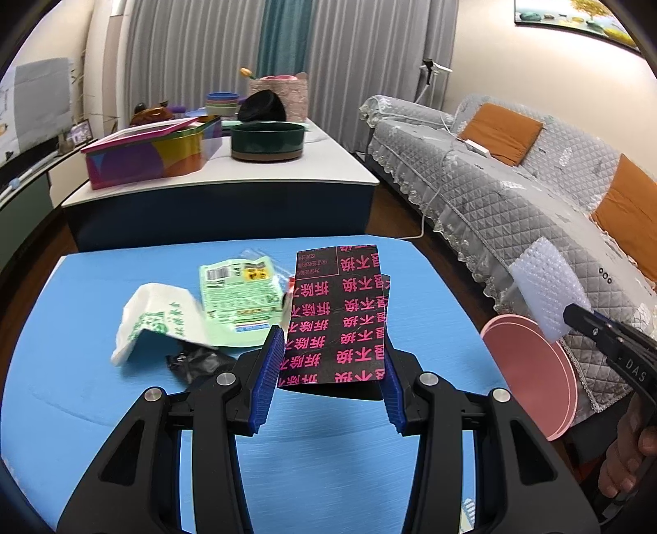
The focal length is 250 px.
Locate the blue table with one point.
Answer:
(103,394)

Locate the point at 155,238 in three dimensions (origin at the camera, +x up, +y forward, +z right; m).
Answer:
(0.049, 0.352, -0.291)

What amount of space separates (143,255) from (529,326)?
27.35 inches

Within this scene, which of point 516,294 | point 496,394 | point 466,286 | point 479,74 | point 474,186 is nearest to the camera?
point 496,394

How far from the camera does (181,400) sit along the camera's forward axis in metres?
0.07

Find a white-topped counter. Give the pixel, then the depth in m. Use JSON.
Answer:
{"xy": [230, 185], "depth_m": 0.336}

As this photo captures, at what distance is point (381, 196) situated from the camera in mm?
1431

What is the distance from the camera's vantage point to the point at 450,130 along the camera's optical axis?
60.92 inches

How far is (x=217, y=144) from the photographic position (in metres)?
0.47

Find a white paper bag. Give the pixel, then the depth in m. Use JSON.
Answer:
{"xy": [158, 316], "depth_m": 0.193}

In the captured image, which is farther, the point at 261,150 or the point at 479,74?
the point at 479,74

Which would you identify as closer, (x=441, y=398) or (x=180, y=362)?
(x=441, y=398)

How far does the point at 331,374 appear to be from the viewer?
0.331 feet

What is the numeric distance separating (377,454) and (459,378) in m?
0.13

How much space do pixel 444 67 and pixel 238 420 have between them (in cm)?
244.6

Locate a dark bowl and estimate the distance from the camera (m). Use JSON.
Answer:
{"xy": [267, 140], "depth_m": 0.383}

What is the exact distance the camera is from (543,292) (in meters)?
0.15

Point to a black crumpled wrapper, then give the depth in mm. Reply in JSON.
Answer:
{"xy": [197, 364], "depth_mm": 197}

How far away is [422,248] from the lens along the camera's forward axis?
1.03 meters

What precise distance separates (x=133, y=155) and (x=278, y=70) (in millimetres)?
1819

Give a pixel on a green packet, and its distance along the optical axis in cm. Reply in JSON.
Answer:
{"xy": [238, 296], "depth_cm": 27.9}

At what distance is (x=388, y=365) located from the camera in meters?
0.09

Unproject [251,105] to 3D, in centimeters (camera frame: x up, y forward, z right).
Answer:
(49.4, 63.1, -23.6)
